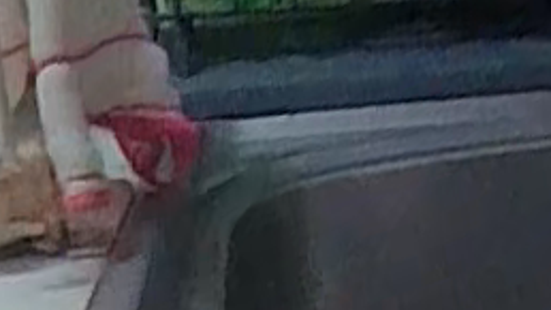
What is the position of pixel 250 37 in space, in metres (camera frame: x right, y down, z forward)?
(-0.011, -0.054, 0.559)

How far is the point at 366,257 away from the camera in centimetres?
52.7

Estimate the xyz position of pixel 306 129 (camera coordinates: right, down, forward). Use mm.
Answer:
(14, -12, 545)

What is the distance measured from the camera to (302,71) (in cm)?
54.7

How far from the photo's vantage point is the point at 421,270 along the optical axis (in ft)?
1.767

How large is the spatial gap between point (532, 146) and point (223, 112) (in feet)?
0.457

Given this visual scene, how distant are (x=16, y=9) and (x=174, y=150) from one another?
10.0 cm

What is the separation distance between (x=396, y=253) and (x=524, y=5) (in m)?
0.133

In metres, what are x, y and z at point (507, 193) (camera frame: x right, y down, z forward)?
(0.103, 0.017, 0.534)

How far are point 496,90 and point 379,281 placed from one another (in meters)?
0.103

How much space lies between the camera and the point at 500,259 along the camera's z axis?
542mm

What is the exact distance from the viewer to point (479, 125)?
1.773 feet

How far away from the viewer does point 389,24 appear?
55.4 centimetres

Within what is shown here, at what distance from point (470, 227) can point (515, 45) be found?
0.295 feet

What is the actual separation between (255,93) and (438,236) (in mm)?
105

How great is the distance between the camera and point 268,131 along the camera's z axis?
0.543m

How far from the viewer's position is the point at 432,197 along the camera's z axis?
52.8cm

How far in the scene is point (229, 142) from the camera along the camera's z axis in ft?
1.769
